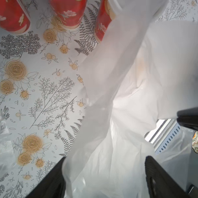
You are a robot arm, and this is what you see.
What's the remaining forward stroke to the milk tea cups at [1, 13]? 0.131 m
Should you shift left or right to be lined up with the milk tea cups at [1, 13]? Left
